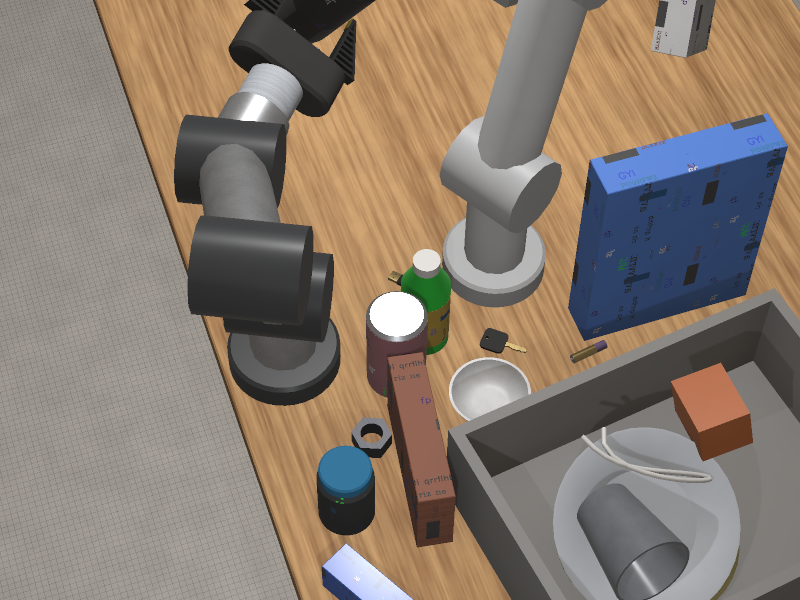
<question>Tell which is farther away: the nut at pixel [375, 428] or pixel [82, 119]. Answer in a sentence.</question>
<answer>Of the nut at pixel [375, 428] and pixel [82, 119], the one sitting further away is pixel [82, 119].</answer>
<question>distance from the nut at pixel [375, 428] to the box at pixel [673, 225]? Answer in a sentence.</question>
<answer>The box at pixel [673, 225] lies at a distance from the nut at pixel [375, 428] of about 39 centimeters.</answer>
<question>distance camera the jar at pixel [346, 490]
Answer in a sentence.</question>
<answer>The estimated depth of the jar at pixel [346, 490] from the camera is 180 centimeters.</answer>
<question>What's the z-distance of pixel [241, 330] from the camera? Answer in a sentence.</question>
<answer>In this image, the depth of pixel [241, 330] is roughly 188 centimeters.</answer>
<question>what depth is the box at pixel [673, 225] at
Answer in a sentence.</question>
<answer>The box at pixel [673, 225] has a depth from the camera of 189 centimeters.</answer>
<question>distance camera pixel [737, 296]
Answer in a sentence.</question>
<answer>In this image, the depth of pixel [737, 296] is roughly 205 centimeters.</answer>
